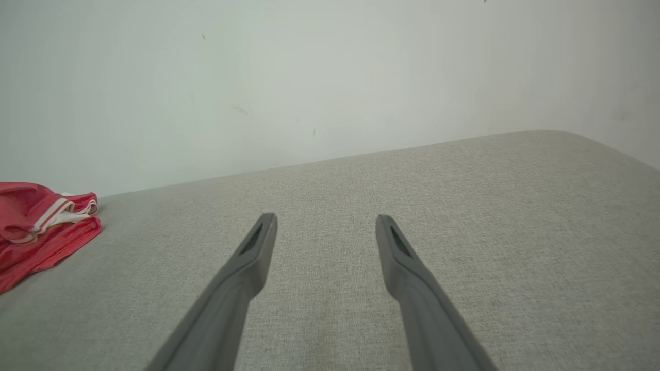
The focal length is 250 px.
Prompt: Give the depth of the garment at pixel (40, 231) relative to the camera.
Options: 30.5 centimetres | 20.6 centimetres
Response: 30.5 centimetres

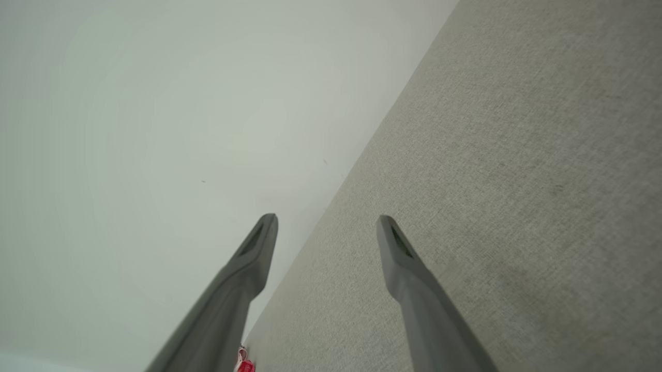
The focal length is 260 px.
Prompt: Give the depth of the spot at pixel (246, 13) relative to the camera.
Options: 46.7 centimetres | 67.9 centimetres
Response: 46.7 centimetres

